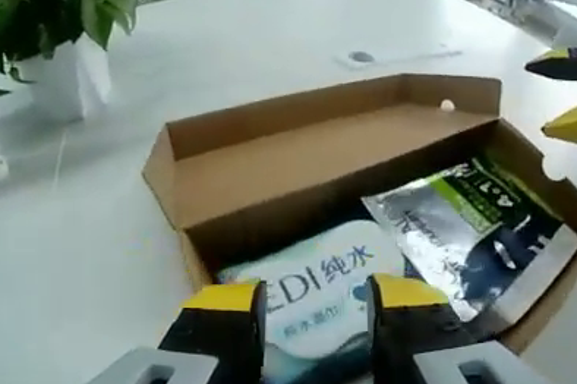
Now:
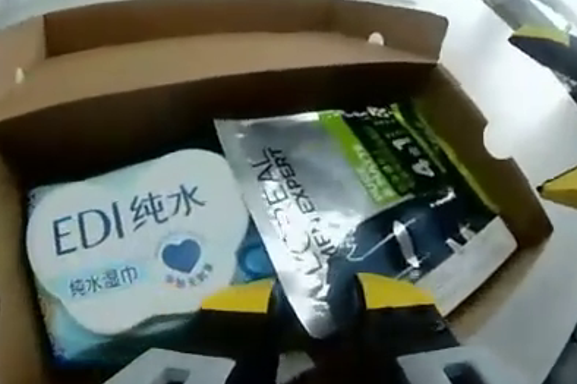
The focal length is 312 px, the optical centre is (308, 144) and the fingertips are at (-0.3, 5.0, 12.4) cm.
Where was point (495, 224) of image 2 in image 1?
[563, 230]
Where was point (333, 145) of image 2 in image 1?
[442, 199]
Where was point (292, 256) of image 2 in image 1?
[438, 276]
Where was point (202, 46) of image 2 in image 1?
[314, 138]
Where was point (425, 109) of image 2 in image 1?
[496, 155]
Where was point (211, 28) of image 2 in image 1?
[310, 120]
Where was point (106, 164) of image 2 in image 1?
[284, 241]
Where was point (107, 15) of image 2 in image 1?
[227, 121]
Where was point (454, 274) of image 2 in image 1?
[540, 269]
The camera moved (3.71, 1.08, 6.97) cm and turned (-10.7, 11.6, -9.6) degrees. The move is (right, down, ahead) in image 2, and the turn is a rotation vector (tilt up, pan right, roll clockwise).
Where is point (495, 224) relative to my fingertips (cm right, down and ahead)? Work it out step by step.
Same point in image 1: (563, 230)
Lens distortion: too large to triangulate
Estimated depth ≈ 17.5 cm
Right of the camera ≈ 12.4 cm
Down from the camera ≈ 5.4 cm
Offset = (right, down, depth) − fingertips = (12.4, 5.4, 17.5) − (-0.3, 5.0, 12.4) = (12.7, 0.4, 5.1) cm
Between the fingers? no
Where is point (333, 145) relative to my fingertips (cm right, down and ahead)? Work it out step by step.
Same point in image 1: (442, 199)
Lens distortion: too large to triangulate
Estimated depth ≈ 17.3 cm
Right of the camera = (x − centre x) × depth / focal length = (333 − 308) × 17.3 / 312 = 1.4 cm
Down from the camera = (y − centre y) × depth / focal length = (145 − 144) × 17.3 / 312 = 0.1 cm
Offset = (right, down, depth) − fingertips = (1.4, 0.1, 17.3) − (-0.3, 5.0, 12.4) = (1.7, -4.9, 4.9) cm
Between the fingers? no
